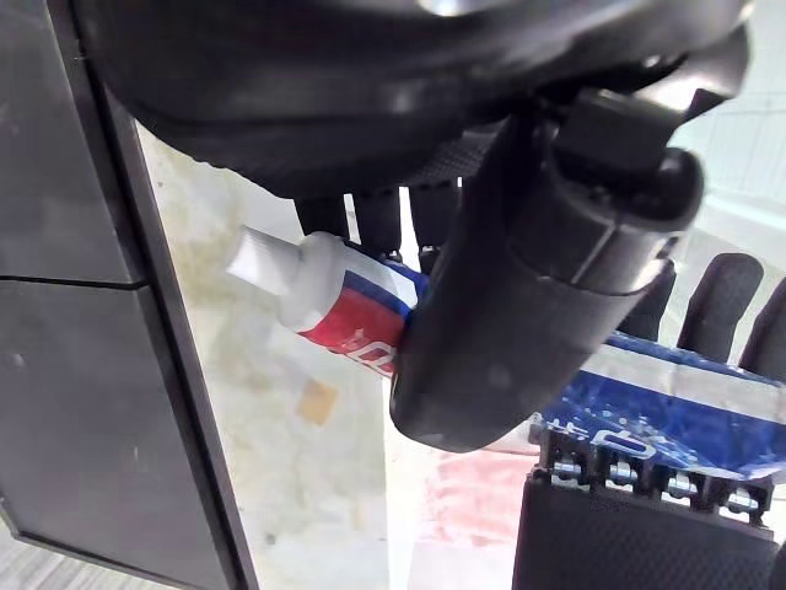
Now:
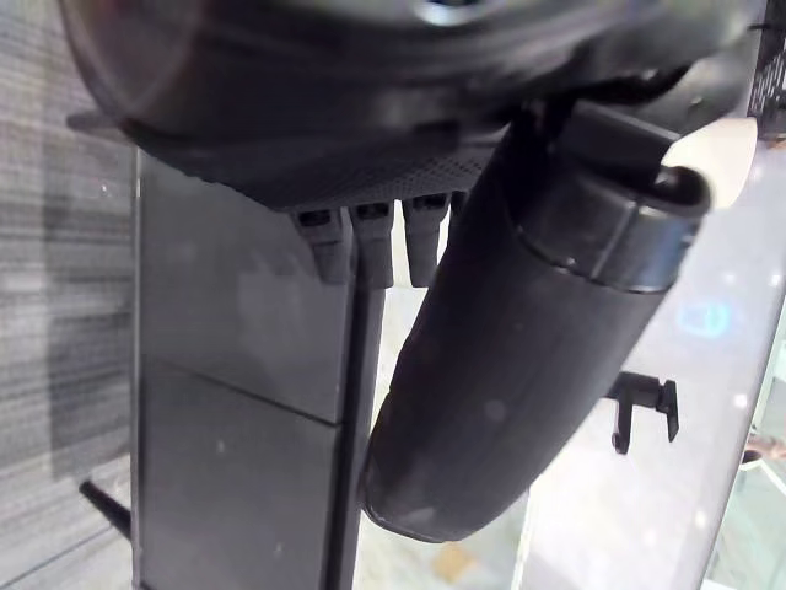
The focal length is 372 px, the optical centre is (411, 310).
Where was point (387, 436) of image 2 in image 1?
on the gripper
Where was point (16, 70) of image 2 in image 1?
out of view
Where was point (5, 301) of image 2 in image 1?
out of view
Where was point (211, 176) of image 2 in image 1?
on the gripper
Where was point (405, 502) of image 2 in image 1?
on the gripper
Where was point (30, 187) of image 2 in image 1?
out of view
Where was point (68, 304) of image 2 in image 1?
out of view
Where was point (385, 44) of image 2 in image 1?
on the gripper
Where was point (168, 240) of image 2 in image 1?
out of view
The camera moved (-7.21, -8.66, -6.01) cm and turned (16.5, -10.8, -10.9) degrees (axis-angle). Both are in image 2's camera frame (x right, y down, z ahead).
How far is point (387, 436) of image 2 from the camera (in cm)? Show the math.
In image 1: it moves with the camera, so can't triangulate
Depth by eye ≈ 6.9 cm
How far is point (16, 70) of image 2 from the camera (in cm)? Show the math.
In image 1: out of view, so can't triangulate
Depth by eye ≈ 50.0 cm
